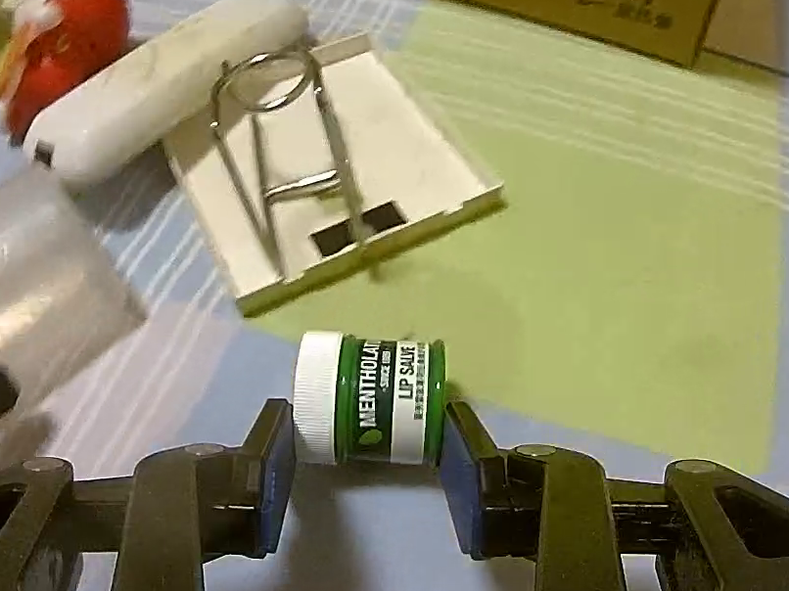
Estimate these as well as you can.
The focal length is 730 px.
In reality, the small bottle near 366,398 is 2.9 cm wide.
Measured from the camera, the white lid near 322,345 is 14.3 cm away.
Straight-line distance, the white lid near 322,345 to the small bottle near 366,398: 1.4 cm.
